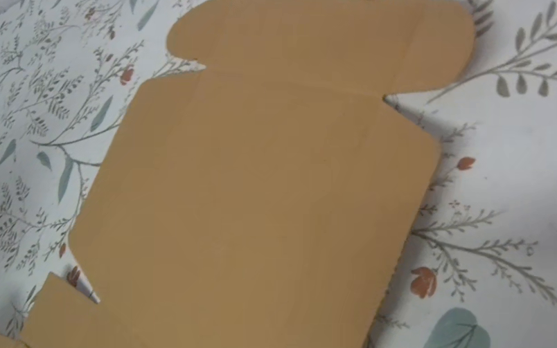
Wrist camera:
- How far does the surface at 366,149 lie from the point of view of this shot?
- 21.3 cm
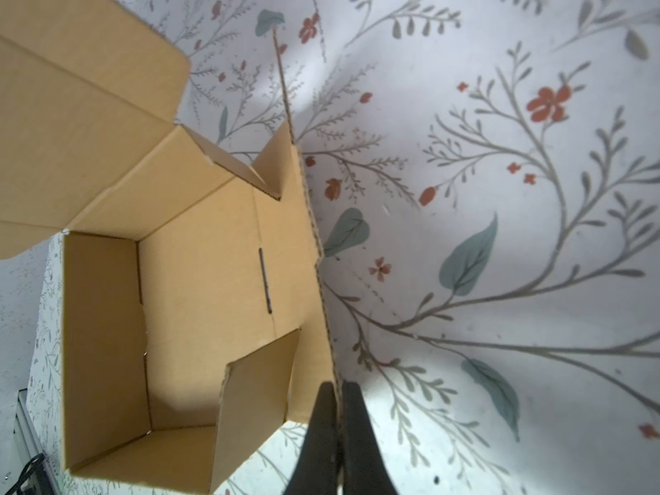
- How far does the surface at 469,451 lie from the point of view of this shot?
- 10.6 cm
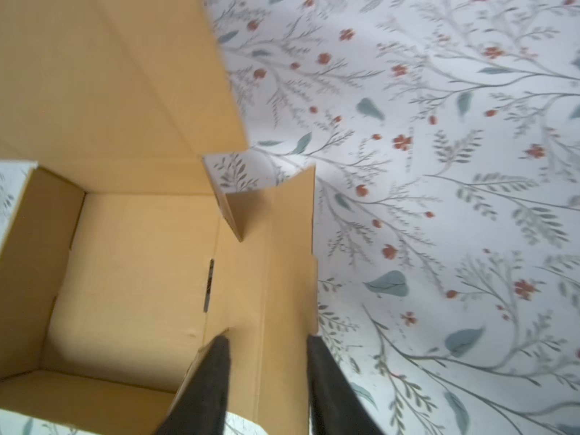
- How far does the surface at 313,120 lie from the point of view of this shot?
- 26.0 cm
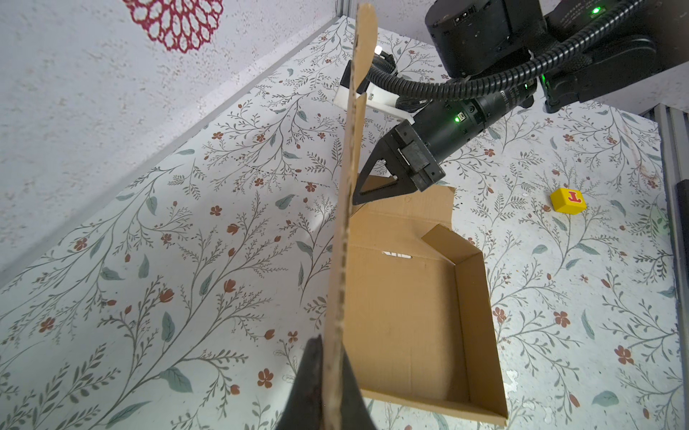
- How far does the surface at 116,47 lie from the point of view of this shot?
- 31.3 cm
